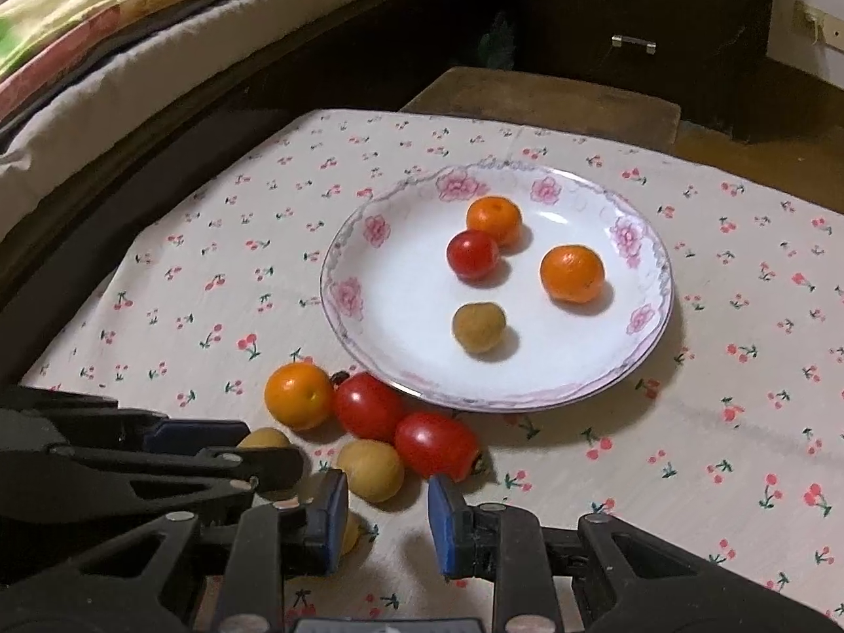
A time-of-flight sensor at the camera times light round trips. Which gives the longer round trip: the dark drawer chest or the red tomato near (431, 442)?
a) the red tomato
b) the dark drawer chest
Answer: b
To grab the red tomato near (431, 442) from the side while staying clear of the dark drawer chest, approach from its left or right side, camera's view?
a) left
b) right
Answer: a
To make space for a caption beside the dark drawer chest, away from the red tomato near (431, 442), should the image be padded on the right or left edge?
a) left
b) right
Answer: b
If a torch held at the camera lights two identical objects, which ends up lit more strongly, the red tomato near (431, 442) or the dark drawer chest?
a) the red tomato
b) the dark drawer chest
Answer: a
